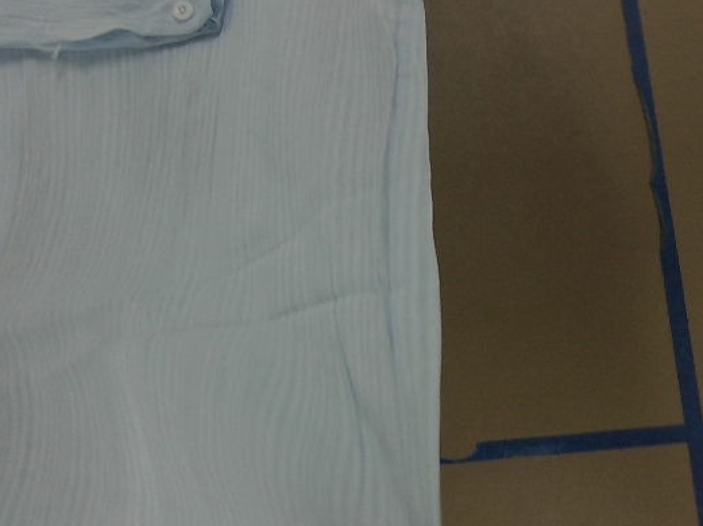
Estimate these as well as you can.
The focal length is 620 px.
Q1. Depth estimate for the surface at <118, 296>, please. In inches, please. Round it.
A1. Maybe 12 inches.

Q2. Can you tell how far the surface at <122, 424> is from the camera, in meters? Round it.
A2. The camera is 0.29 meters from the surface at <122, 424>.

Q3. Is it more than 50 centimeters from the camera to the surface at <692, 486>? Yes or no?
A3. no

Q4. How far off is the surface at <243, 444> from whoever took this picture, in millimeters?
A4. Close to 276 millimeters.

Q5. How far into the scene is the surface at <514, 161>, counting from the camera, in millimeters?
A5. Roughly 359 millimeters from the viewpoint.

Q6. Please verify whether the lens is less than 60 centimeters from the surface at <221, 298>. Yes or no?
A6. yes

